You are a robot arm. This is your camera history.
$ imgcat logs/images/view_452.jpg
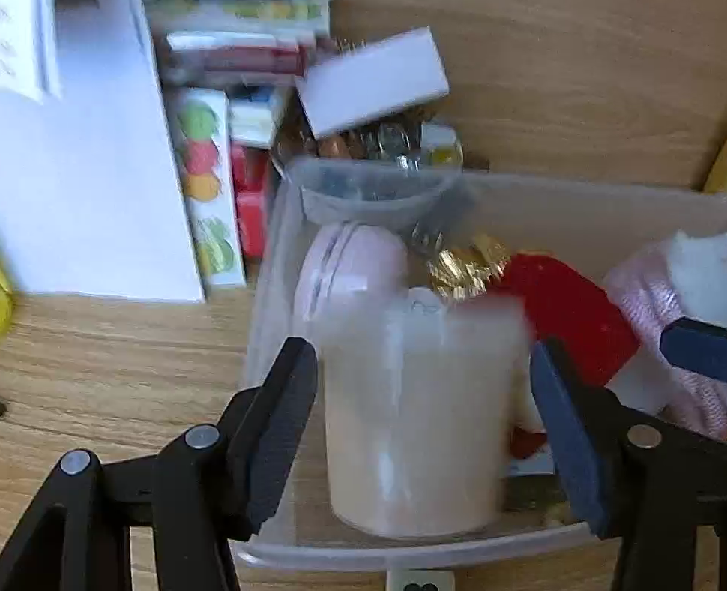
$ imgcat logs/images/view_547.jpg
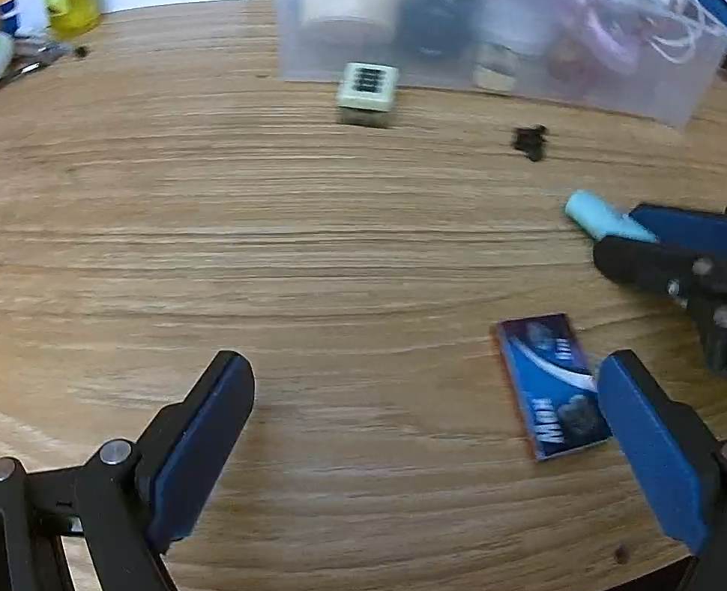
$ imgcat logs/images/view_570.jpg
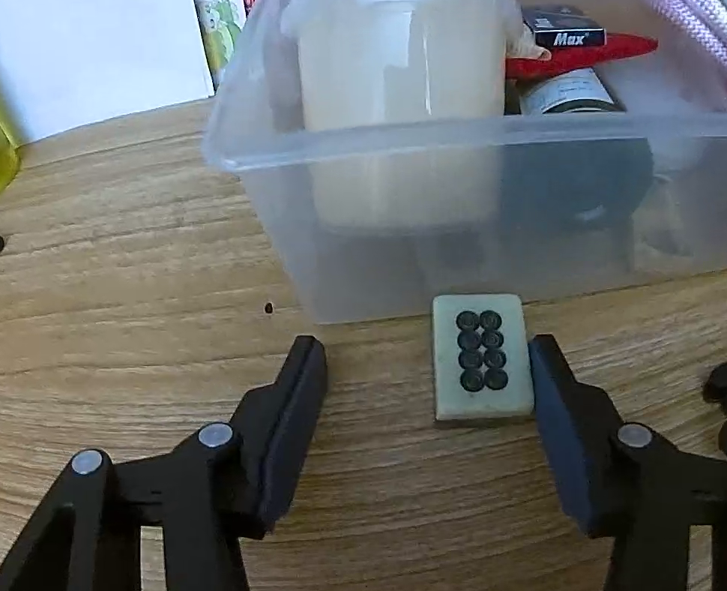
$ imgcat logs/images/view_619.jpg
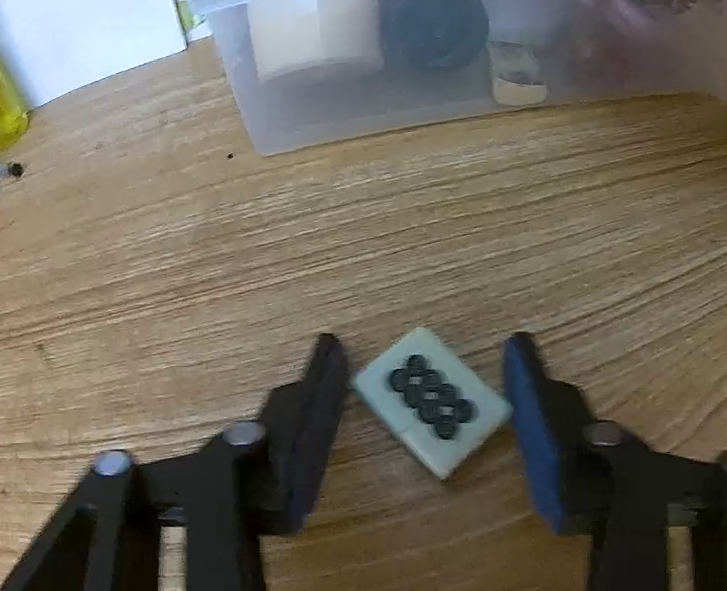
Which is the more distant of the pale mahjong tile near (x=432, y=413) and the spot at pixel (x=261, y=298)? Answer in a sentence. The spot at pixel (x=261, y=298) is farther.
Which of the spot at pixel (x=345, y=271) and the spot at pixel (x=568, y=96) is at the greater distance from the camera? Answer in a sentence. I'd go with the spot at pixel (x=568, y=96).
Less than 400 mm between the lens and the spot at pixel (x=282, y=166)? Yes
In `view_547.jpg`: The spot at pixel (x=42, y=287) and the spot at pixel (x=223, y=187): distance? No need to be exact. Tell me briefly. Just about 88 mm.
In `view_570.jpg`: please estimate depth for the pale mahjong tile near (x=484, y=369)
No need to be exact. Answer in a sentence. The pale mahjong tile near (x=484, y=369) sits about 112 mm away.
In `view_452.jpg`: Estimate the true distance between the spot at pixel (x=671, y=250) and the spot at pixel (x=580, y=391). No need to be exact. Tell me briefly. Around 98 mm.
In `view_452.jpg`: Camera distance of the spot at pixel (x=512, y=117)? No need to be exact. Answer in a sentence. The depth is 295 mm.
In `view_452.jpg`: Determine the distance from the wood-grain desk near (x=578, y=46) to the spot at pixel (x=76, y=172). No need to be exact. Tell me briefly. 307 mm
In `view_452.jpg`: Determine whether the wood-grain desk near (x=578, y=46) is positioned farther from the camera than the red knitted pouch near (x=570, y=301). Yes
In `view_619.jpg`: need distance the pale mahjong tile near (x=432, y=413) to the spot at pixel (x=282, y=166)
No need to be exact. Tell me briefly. Estimated: 119 mm.
